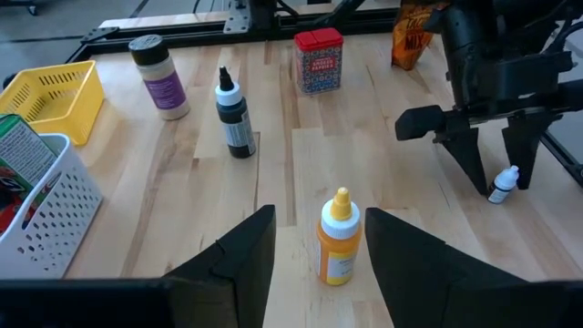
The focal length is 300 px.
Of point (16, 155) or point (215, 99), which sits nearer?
point (16, 155)

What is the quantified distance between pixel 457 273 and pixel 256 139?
36.1 cm

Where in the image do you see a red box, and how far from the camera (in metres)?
(318, 62), 0.437 metres

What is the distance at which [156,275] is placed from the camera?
28.2 cm

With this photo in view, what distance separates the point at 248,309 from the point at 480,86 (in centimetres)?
31.1

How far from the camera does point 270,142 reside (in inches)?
15.78

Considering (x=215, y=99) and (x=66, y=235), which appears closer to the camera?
(x=66, y=235)

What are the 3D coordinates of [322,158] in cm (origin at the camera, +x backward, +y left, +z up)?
(-37.5, -3.5, 1.0)

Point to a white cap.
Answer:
[230,95]

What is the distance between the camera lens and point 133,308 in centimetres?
3.5

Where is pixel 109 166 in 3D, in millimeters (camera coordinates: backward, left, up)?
(-384, 242, 1)

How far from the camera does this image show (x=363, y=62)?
528 millimetres

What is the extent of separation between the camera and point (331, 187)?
0.34m

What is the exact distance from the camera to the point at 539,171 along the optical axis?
341mm

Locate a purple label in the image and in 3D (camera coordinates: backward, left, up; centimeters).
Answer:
(160, 77), at (-39.4, 17.9, 12.0)

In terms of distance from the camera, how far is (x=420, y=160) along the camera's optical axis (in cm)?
36.3

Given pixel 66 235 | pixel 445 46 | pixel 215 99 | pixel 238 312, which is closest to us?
pixel 238 312

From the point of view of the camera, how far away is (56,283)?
1.38 inches

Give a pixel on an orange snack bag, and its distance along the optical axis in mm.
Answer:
[414, 33], 464 mm

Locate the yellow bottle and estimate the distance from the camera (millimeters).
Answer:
(337, 239), 209 millimeters

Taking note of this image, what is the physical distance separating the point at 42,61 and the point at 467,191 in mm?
3222

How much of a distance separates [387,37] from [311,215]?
0.44 metres
